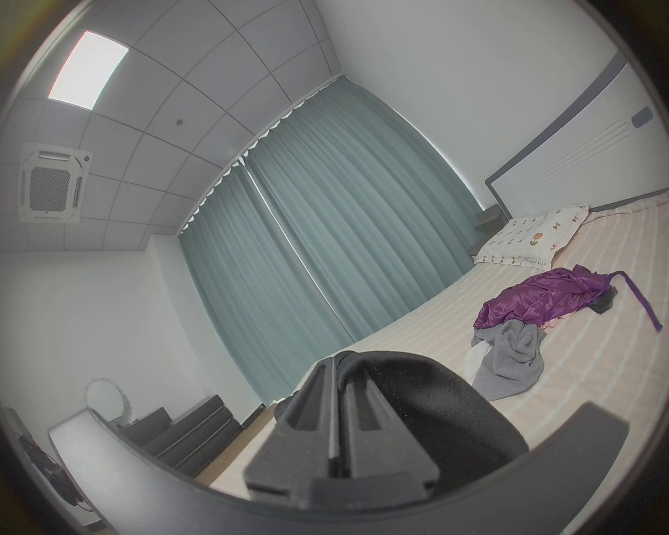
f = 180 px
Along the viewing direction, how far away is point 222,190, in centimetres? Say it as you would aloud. two hundred five centimetres
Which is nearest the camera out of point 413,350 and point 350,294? point 413,350
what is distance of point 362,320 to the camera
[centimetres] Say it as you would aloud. one hundred sixty-five centimetres
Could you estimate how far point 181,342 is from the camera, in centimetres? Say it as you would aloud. one hundred seventy-four centimetres
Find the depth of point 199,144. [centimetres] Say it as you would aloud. one hundred forty-four centimetres
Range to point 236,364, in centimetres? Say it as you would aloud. two hundred ten centimetres
